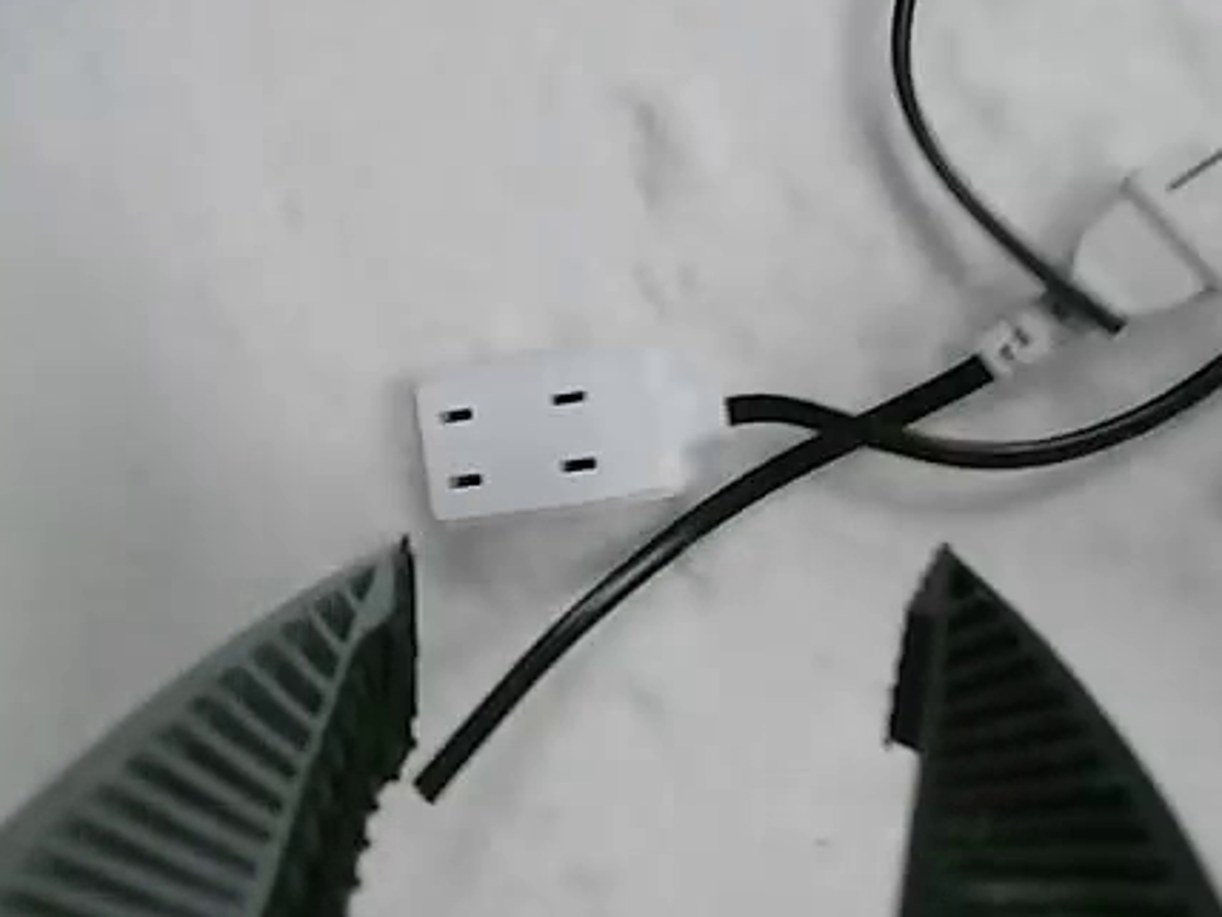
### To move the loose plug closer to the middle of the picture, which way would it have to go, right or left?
Left.

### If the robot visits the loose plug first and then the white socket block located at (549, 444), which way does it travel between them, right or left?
Left.

